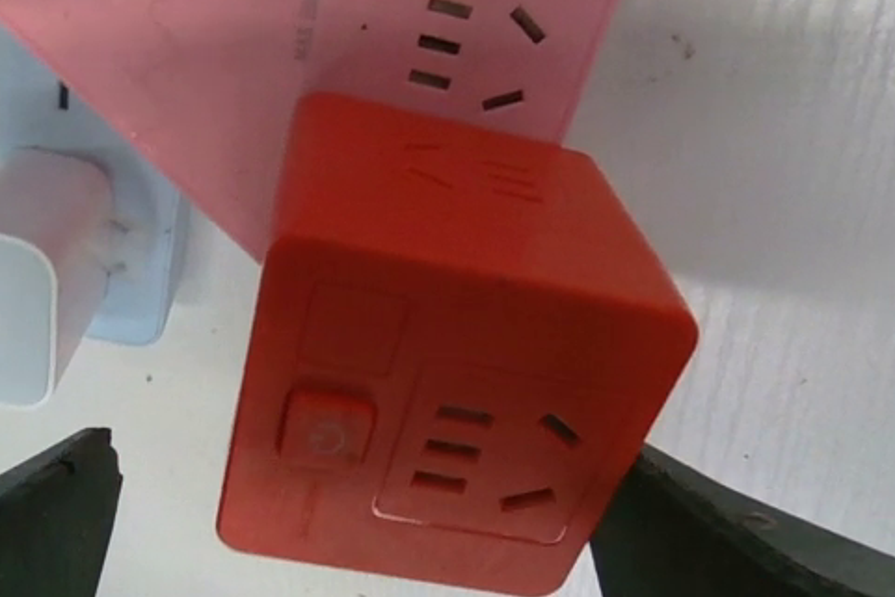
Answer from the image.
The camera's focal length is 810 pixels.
(1) When adding a border on one side to centre the charger seen at (12, 276), which side gets the border, right or left?
Solution: left
(2) To push the red cube seen at (458, 369) toward the charger seen at (12, 276), which side of the red cube seen at (458, 369) does my hand go on, left or right, from the camera's view?
Solution: right
